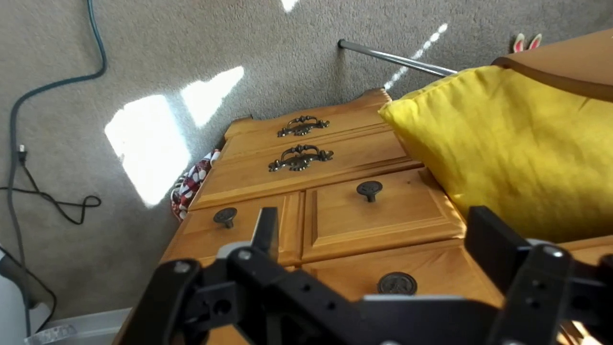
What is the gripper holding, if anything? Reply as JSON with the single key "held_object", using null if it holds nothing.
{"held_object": null}
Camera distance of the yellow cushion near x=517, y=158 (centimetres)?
Looks like 37.3 centimeters.
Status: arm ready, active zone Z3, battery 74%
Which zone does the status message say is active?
Zone Z3
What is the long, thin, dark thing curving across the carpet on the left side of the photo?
A cable
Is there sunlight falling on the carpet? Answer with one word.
Yes
